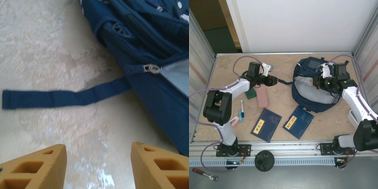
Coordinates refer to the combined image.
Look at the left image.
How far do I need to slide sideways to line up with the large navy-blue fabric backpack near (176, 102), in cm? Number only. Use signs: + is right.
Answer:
8.6
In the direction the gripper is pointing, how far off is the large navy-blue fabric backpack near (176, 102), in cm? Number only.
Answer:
8.2
